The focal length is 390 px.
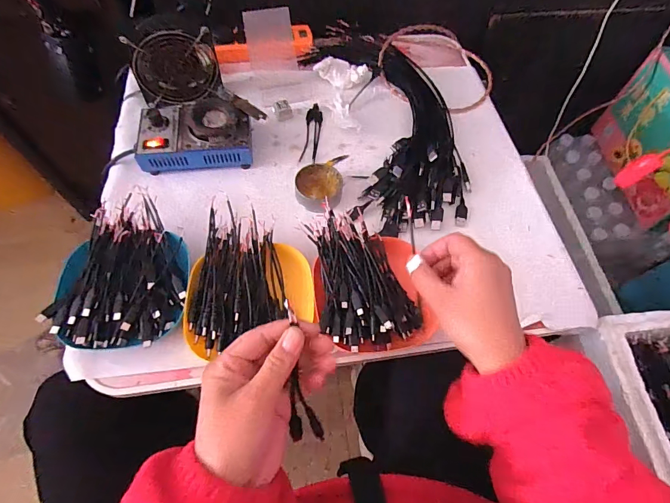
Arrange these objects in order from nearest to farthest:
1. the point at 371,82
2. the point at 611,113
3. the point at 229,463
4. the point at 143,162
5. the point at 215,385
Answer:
the point at 229,463, the point at 215,385, the point at 143,162, the point at 371,82, the point at 611,113

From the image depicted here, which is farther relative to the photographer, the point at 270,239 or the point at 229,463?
the point at 270,239

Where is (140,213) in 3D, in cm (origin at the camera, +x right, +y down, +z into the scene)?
(-23.3, -4.6, 47.0)

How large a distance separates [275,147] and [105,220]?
0.812ft

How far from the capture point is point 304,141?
0.59m

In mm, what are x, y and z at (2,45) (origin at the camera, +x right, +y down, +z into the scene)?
(-594, -368, 703)

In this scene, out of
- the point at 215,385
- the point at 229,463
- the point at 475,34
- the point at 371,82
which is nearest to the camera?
the point at 229,463

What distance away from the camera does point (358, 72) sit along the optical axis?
0.63m

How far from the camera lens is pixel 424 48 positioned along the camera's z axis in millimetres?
703

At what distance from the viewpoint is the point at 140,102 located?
24.06 inches

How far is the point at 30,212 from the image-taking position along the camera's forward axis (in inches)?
49.54

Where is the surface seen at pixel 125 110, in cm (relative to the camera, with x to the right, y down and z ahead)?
(-32.3, -21.7, 60.3)

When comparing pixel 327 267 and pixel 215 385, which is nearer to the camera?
pixel 215 385

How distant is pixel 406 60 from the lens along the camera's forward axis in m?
0.69

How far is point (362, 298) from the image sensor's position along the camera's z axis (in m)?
0.42

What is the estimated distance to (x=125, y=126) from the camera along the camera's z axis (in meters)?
0.59

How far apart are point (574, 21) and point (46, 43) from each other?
92.2 cm

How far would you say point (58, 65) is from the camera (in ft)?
2.13

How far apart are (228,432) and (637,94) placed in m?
1.08

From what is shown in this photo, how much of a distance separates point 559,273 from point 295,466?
0.62m

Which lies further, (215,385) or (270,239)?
(270,239)

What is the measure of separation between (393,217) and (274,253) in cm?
16.5

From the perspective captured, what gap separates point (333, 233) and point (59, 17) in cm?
58.2
